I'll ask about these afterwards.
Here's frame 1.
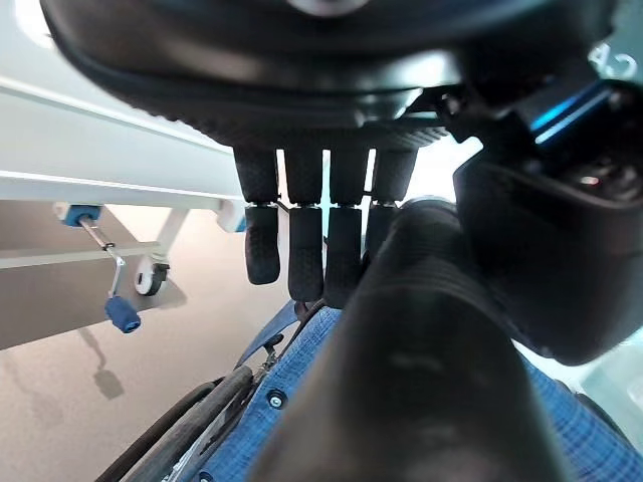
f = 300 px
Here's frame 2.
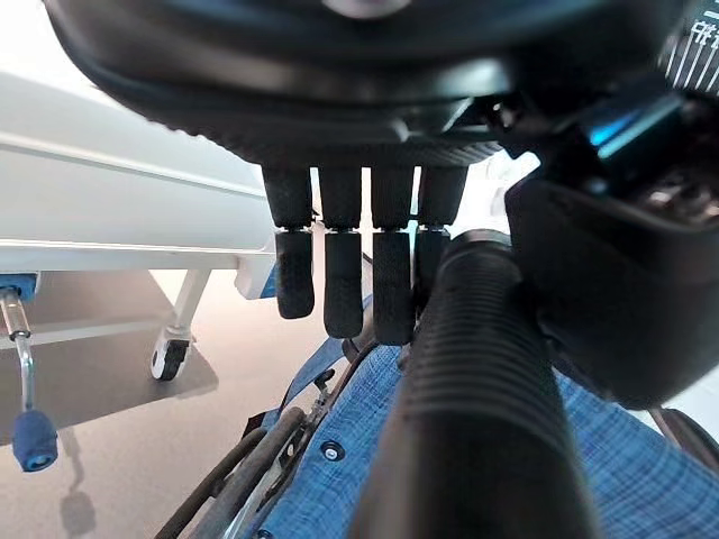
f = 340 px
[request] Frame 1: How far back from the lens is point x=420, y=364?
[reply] Approx. 4.7 centimeters
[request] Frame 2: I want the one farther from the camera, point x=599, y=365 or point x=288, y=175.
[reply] Point x=288, y=175
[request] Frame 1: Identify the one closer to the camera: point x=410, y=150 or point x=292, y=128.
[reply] Point x=292, y=128
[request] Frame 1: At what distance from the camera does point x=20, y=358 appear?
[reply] Approx. 53.8 centimeters
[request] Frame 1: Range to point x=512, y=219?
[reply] Approx. 6.2 centimeters
